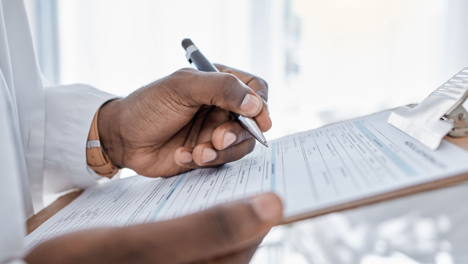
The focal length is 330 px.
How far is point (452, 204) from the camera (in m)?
0.41
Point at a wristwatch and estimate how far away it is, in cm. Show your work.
Position in the image: (98, 152)
Opposite edges: (97, 109), (105, 176)
Size in the image = sqrt((105 - 97)**2 + (176 - 109)**2) = 67 px
True size ~ 6.5 cm
Depth = focal length * true size / size in the image = 330 * 6.5 / 67 = 32.0 cm
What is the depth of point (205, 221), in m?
0.16
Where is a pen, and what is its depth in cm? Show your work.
Position in the image: (209, 66)
Opposite edges: (184, 39), (266, 146)
Size in the image = sqrt((266 - 184)**2 + (146 - 39)**2) = 135 px
True size ~ 12.8 cm
Depth = focal length * true size / size in the image = 330 * 12.8 / 135 = 31.3 cm
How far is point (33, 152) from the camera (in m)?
0.31
